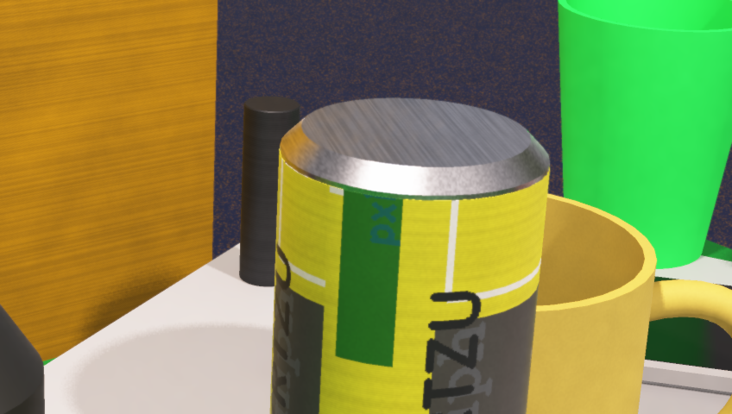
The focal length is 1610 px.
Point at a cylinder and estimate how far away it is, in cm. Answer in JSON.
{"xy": [261, 184], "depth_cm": 56.7}
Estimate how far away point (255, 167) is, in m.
0.566
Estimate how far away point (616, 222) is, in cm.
43.5
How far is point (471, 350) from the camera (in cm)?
30.6
